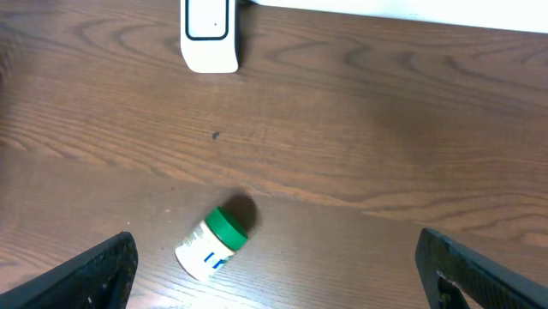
Is the green lid more than 0.7 in wide, edge to edge? Answer yes or no.
Yes

Okay, and how long is the green lid in inches? Leave out the unit.
2.5

